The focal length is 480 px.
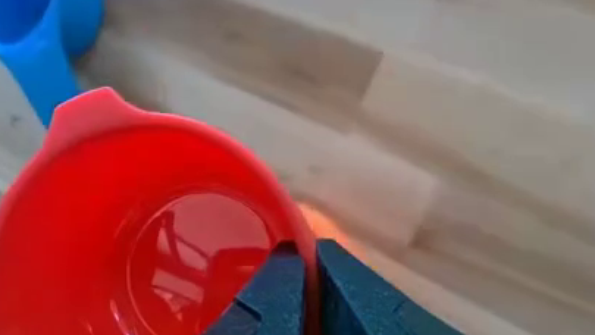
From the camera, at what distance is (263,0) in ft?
0.849

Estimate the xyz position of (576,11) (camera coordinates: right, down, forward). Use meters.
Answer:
(0.116, -0.065, 0.208)

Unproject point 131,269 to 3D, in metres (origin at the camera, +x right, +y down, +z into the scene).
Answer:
(-0.050, 0.031, 0.140)

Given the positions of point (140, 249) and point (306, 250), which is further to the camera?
point (140, 249)

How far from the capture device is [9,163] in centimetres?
31.7

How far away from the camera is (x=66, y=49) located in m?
0.280

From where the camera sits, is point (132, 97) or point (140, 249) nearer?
point (140, 249)

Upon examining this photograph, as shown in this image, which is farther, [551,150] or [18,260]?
[551,150]

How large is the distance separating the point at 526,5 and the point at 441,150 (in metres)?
0.072

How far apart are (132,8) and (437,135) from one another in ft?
0.645

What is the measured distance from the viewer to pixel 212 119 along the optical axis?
0.264m

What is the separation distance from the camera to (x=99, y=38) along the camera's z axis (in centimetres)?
29.7

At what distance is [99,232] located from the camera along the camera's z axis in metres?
0.132

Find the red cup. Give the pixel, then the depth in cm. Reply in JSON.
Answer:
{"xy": [130, 259], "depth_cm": 14.0}

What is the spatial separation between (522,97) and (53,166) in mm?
188

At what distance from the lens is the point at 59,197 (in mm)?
118

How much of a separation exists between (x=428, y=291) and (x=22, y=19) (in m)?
0.299

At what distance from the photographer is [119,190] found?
0.129 m
